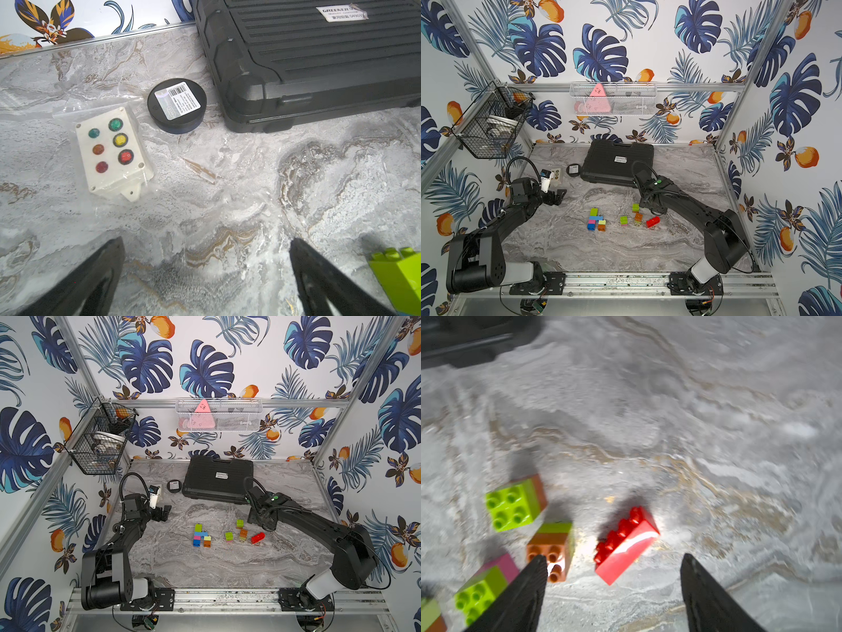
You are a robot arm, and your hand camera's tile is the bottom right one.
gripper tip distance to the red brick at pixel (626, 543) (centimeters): 7.4
